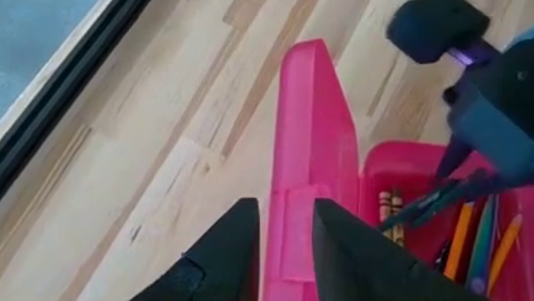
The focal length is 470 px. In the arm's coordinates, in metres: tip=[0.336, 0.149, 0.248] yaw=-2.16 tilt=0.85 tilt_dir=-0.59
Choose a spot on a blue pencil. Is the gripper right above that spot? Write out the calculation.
Blue pencil: pixel (479, 268)
Where the gripper would land: (274, 293)
Error right in the image ≈ 0.158 m
Error up in the image ≈ 0.048 m
Image right, in the arm's axes = (cos(yaw), sin(yaw)) = (cos(-2.16), sin(-2.16)) = (-0.556, -0.831)
Image up, in the arm's axes = (-sin(yaw), cos(yaw)) = (0.831, -0.556)
Move = error right × image right + error up × image up = 0.158 × (-0.556, -0.831) + 0.048 × (0.831, -0.556) = (-0.048, -0.158) m
New position = tip + move = (0.336, 0.149) + (-0.048, -0.158) = (0.288, -0.009) m
Distance to move = √((-0.048)² + (-0.158)²) = 0.165 m
Lined up (within 0.02 m)? 0.165 ≥ 0.02, so no
